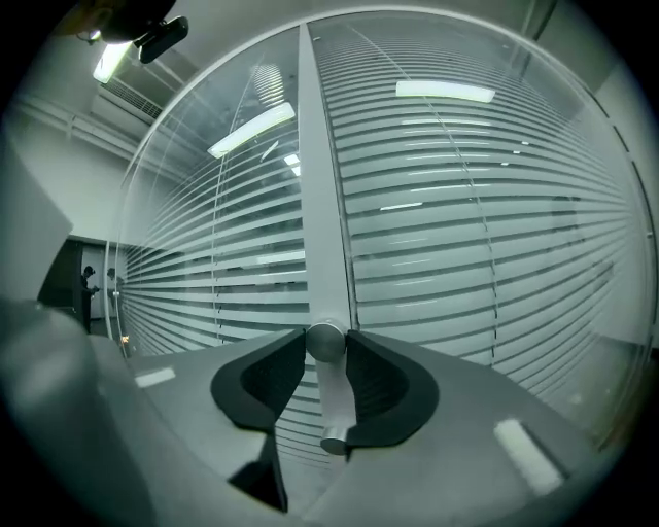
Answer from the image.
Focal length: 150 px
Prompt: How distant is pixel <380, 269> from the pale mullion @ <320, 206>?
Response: I'd say 7.7 centimetres.

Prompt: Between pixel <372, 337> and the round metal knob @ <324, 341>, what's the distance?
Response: Close to 3.8 centimetres.

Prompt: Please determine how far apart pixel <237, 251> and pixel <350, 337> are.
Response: Approximately 17.4 centimetres.

